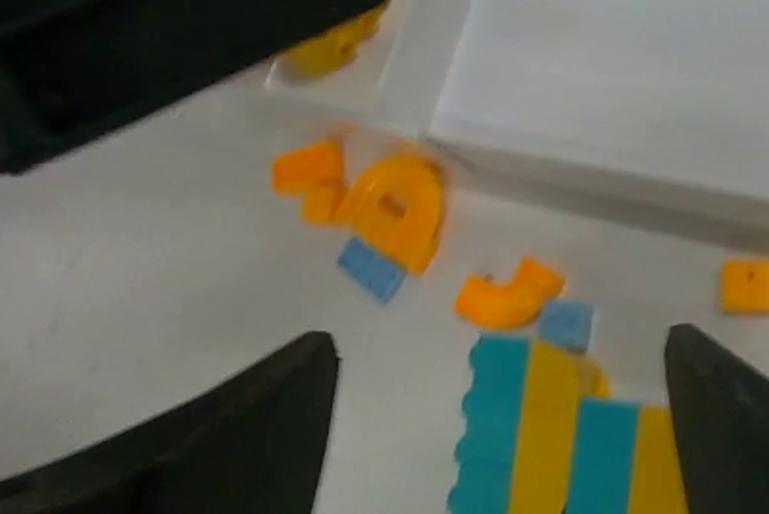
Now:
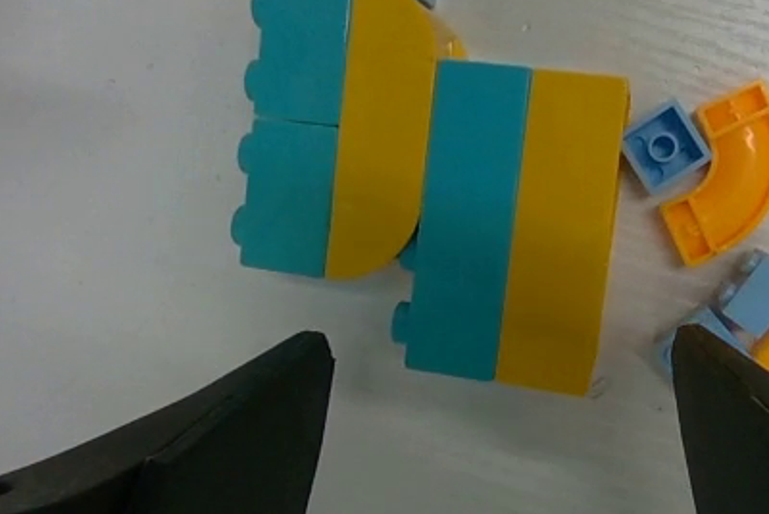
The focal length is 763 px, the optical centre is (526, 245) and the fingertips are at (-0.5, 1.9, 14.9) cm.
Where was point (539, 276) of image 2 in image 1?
out of view
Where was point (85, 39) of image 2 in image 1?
[370, 367]
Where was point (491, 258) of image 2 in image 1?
out of view
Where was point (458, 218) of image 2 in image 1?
[591, 503]
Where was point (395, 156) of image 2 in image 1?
[551, 461]
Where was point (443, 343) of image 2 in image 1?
out of view
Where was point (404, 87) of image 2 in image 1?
[558, 415]
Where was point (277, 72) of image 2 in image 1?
[481, 402]
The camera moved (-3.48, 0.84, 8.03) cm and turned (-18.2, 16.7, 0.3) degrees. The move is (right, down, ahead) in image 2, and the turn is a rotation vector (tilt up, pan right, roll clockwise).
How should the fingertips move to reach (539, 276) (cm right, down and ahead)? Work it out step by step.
Match in image 1: out of view, so can't triangulate
Depth by eye ≈ 15.2 cm
Right of the camera = (x - centre x) · depth / focal length = (539 - 526) · 15.2 / 763 = 0.3 cm
Down from the camera = (y - centre y) · depth / focal length = (276 - 245) · 15.2 / 763 = 0.6 cm
From the fingertips = (right, down, depth) - fingertips = (0.3, 0.6, 15.2) - (-0.5, 1.9, 14.9) = (0.8, -1.3, 0.3) cm
Between the fingers? maybe
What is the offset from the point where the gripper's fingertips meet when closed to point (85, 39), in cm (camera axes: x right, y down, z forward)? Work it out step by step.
Match in image 1: (370, 367)
Lens distortion: small
Without the rotation = (370, 367) rotated by (18.2, -16.7, -0.3) degrees = (114, 122)
Disparity in y = 122 - 39 = 83 px
Pixels from centre = 122 - 245 = -123 px
Depth = (focal length · move down - pixels from centre · move ahead) / disparity = (763 · 0.84 - (-123) · 8.03) / 83 = (640.92 - (-987.69)) / 83 = 1628.61 / 83 = 19.6 cm
Right of the camera ≈ -11.5 cm
Down from the camera ≈ -5.4 cm
From the fingertips = (right, down, depth) - fingertips = (-11.5, -5.4, 19.6) - (-0.5, 1.9, 14.9) = (-11.0, -7.3, 4.7) cm
Between the fingers? no
